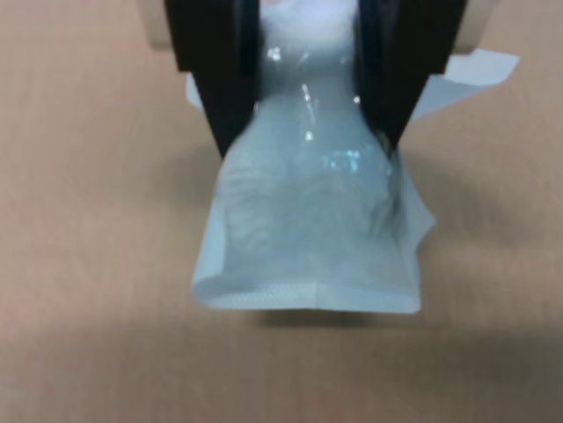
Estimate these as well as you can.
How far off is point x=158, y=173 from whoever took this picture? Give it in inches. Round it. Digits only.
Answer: 6
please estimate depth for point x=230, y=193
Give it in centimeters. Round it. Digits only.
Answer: 10
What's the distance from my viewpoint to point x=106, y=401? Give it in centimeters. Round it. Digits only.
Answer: 12
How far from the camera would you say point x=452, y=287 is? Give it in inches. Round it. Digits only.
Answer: 5
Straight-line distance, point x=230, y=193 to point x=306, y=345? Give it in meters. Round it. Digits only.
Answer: 0.04
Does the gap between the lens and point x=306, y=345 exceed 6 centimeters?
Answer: yes
